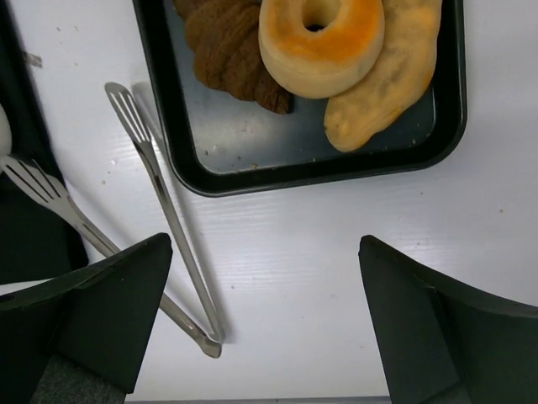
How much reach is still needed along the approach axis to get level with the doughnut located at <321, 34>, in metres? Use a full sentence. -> Along where the gripper points, the separation between its tips and the doughnut located at <321, 34> is 0.128 metres.
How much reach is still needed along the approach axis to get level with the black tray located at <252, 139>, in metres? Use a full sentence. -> Along where the gripper points, the separation between its tips and the black tray located at <252, 139> is 0.146 metres.
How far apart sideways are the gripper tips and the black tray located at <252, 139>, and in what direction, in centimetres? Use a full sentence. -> Seen from the wrist camera, the black tray located at <252, 139> is offset from the fingertips by 1.6 centimetres to the left.
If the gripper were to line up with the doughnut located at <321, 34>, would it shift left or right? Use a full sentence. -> The lateral correction needed for the doughnut located at <321, 34> is to the right.
